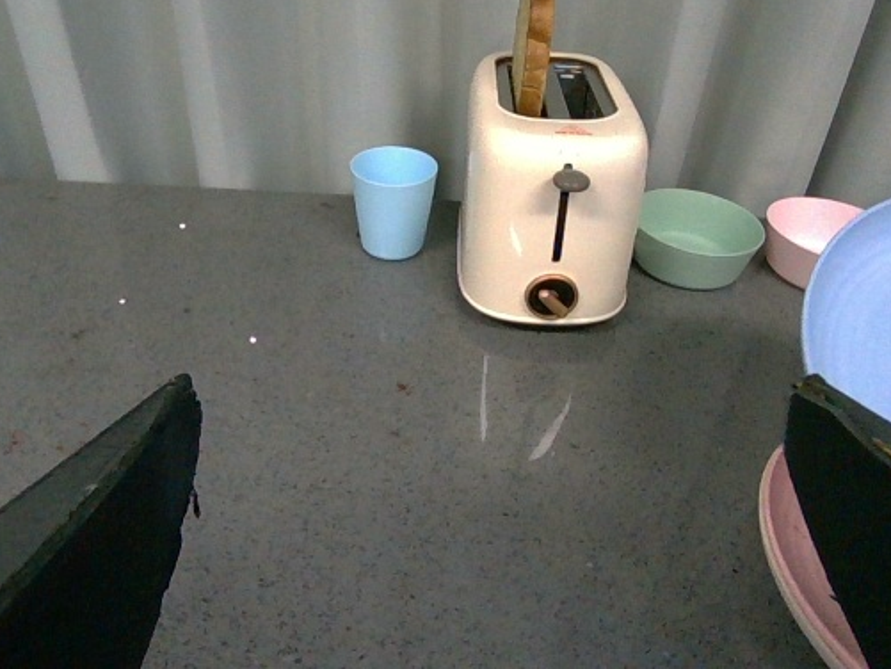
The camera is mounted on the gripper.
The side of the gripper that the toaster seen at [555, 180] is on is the right.
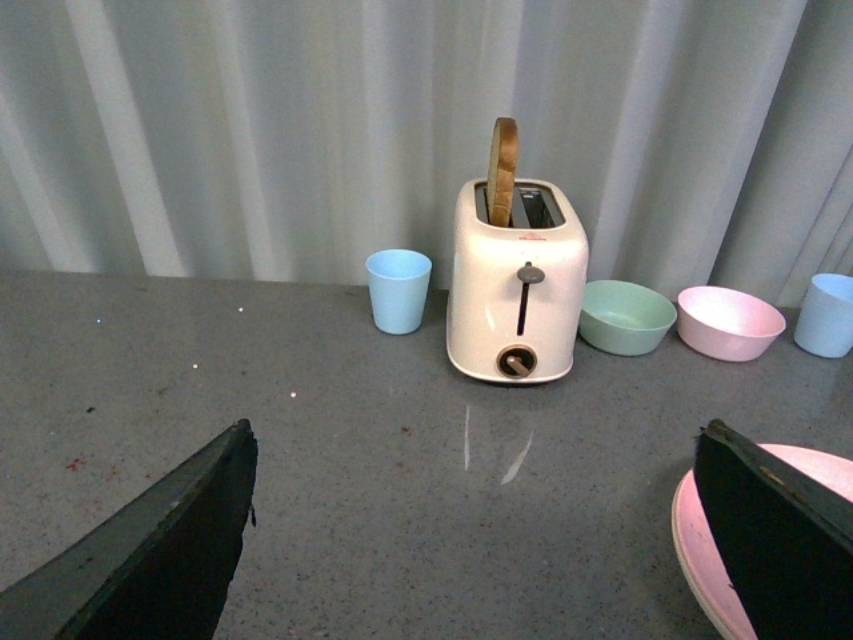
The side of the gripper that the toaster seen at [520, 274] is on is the right.
